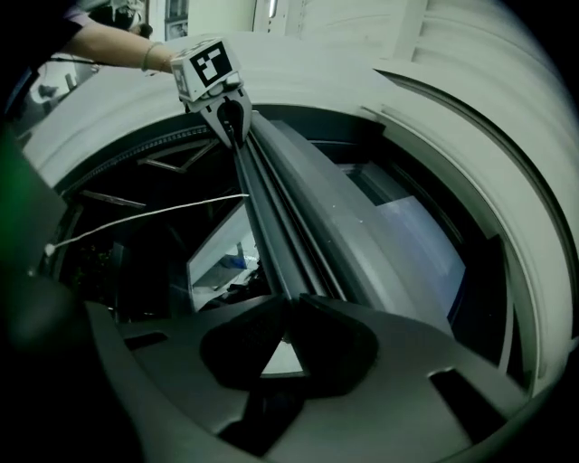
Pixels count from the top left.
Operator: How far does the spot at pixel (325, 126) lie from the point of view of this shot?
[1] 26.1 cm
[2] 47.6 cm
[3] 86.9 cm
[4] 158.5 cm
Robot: 2
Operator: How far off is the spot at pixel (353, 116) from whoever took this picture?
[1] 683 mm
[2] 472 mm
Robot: 2
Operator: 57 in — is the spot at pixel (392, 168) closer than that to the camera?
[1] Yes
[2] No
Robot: 1
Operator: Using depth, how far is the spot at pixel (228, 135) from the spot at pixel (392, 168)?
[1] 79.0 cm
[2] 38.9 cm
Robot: 1
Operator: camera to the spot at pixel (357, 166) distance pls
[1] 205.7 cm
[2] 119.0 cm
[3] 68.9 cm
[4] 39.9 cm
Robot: 3
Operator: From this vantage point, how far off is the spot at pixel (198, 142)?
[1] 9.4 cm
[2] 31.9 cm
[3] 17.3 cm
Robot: 2
